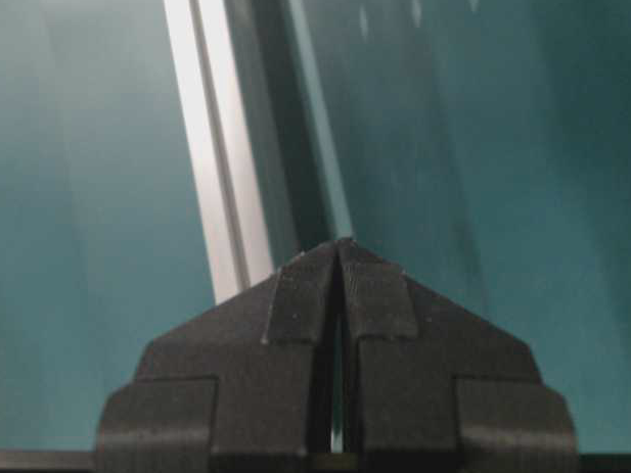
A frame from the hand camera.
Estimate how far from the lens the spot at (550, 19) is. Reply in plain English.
It's roughly 328 millimeters from the lens.

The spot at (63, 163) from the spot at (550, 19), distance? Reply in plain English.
That's roughly 272 millimeters.

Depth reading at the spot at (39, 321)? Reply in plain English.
About 371 millimeters.

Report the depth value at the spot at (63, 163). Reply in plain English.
380 millimeters.

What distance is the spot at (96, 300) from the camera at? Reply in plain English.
The camera is 364 millimeters from the spot at (96, 300).

